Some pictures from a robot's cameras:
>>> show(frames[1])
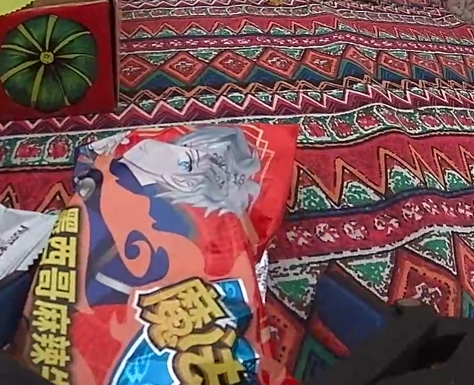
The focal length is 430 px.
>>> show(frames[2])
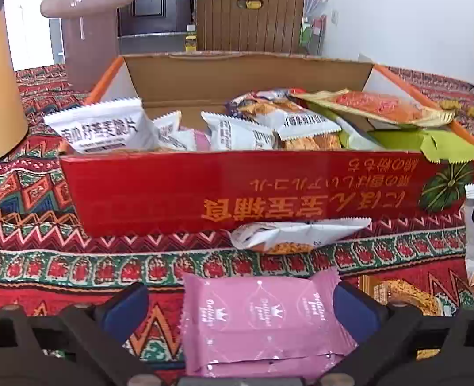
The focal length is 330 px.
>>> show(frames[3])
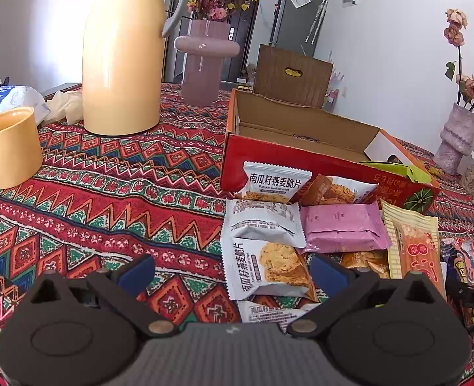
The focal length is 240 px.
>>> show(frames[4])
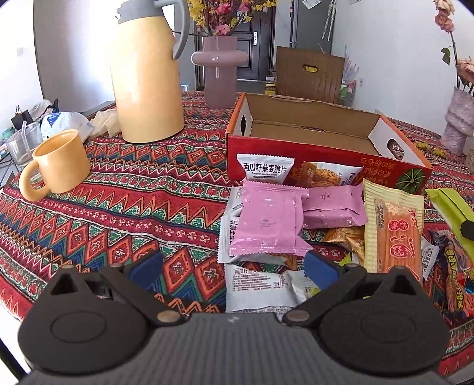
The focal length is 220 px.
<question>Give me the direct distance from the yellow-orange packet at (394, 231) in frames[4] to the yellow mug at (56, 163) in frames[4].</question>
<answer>17.9 inches</answer>
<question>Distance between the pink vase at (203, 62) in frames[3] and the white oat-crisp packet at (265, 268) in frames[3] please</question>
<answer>18.0 inches</answer>
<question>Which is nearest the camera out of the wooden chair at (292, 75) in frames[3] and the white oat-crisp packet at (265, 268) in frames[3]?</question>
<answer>the white oat-crisp packet</answer>
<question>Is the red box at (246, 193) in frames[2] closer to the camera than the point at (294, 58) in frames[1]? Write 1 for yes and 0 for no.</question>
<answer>1</answer>
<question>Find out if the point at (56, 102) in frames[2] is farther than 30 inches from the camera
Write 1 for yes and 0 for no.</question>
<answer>0</answer>
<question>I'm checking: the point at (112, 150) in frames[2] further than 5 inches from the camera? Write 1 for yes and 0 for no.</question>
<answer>1</answer>
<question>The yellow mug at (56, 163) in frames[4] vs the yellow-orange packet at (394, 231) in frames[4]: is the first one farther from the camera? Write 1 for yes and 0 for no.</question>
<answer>1</answer>
